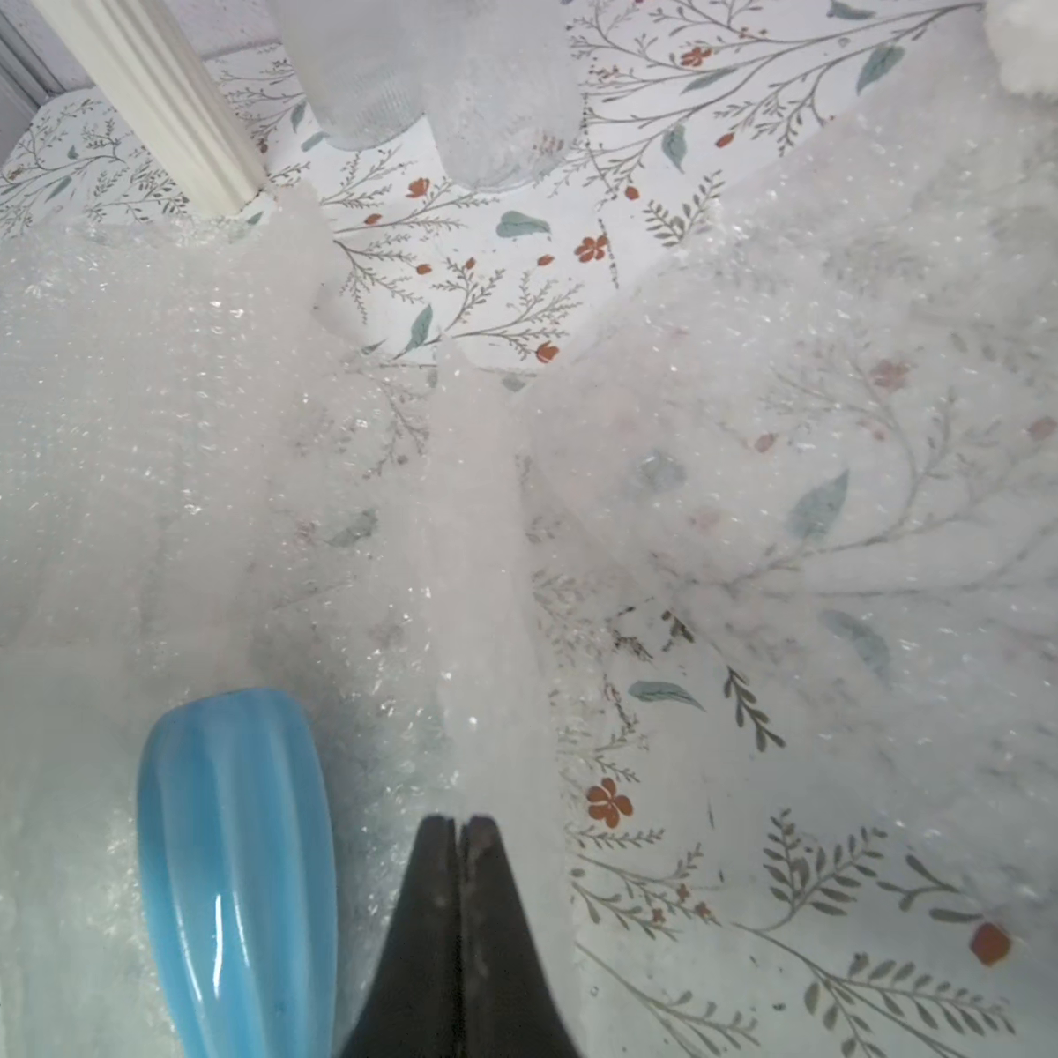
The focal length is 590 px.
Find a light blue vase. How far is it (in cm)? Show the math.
Pixel: (234, 824)
Endpoints: (142, 887), (334, 869)
Size in pixels = √((334 − 142)² + (887 − 869)²) = 193 px
Real size ≈ 5.4 cm
Distance = focal length × real size / size in pixels = 590 × 5.4 / 193 = 16.5 cm
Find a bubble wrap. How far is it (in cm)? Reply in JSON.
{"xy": [934, 431], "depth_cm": 21.4}
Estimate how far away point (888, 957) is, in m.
0.164
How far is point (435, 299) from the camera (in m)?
0.321
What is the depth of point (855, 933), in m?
0.168
